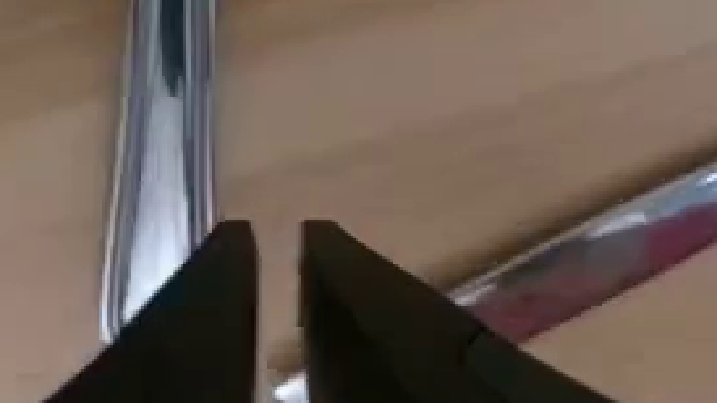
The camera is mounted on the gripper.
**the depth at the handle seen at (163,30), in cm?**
12 cm.

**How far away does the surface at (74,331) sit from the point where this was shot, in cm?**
15 cm.

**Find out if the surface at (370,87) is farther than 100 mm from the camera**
Yes.

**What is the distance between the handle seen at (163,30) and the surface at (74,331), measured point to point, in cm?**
6 cm.

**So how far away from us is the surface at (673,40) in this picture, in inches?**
6 in.

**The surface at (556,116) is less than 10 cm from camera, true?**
No.

